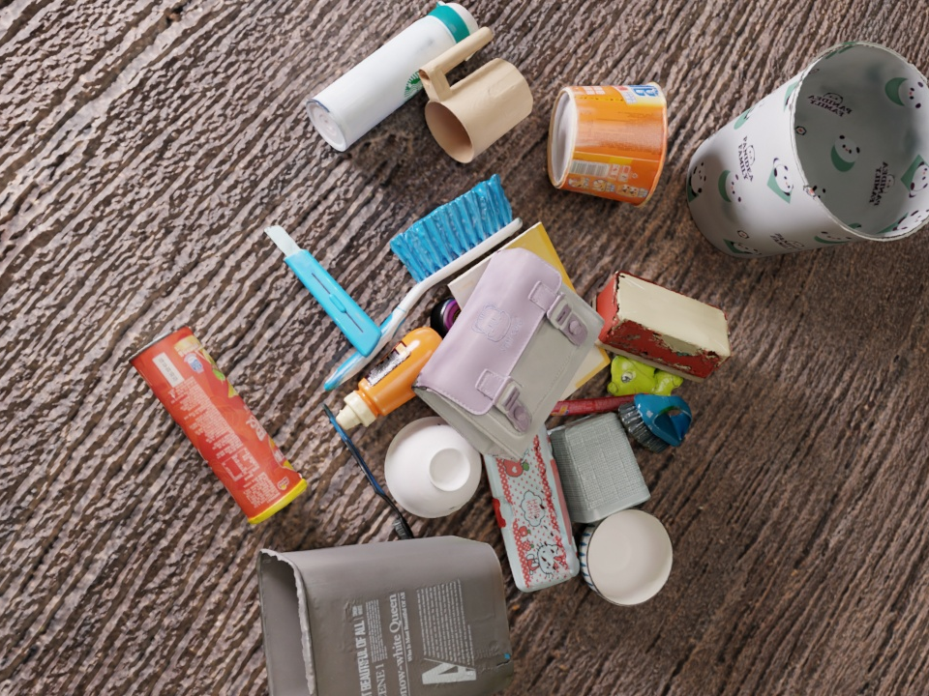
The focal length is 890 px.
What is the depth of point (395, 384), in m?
0.971
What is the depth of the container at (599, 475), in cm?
107.0
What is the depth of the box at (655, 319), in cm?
110.7
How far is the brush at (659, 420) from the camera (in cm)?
107.9
